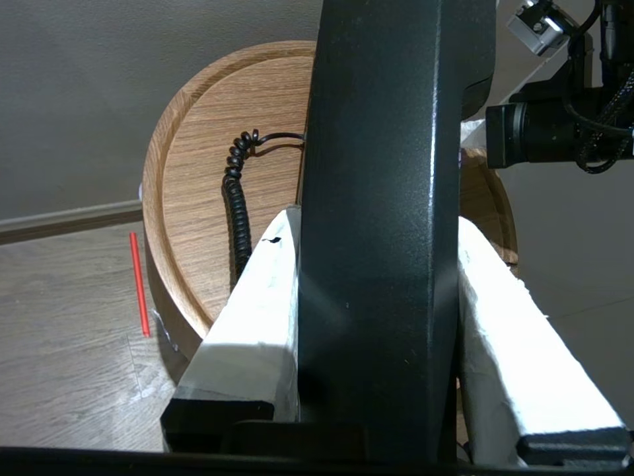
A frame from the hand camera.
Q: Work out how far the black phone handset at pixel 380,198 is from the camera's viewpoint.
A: 91 millimeters.
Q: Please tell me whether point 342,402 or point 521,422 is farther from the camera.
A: Point 342,402.
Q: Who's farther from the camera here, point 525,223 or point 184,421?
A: Point 525,223.
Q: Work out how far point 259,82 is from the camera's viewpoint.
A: 478 millimeters.
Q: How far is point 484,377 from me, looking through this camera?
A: 75 millimeters.
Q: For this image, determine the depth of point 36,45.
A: 510 millimeters.
